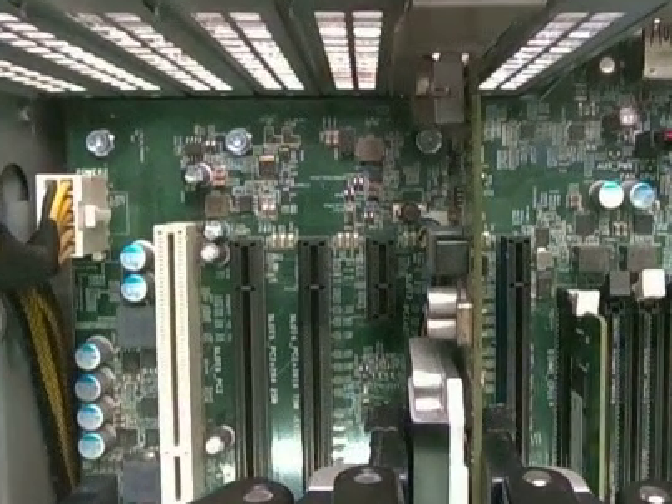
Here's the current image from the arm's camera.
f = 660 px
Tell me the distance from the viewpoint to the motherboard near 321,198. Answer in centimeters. 20.3cm
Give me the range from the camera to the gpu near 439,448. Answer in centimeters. 12.9cm
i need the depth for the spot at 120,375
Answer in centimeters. 20.8cm
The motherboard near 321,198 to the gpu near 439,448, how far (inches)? 3.8in
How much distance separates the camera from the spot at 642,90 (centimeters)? 19.3cm
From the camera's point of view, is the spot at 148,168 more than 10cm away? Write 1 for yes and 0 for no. 1
